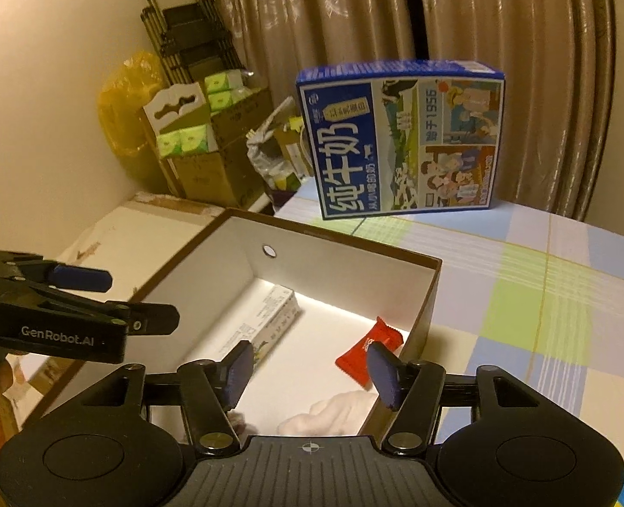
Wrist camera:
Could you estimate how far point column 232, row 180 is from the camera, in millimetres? Approx. 1093 mm
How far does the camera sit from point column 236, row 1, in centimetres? Approx. 132.1 cm
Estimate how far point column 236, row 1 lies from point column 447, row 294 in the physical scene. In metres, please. Approx. 1.825 m
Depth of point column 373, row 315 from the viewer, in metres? Approx. 0.338 m
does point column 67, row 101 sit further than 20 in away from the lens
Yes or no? Yes
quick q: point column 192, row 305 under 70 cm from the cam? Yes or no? Yes
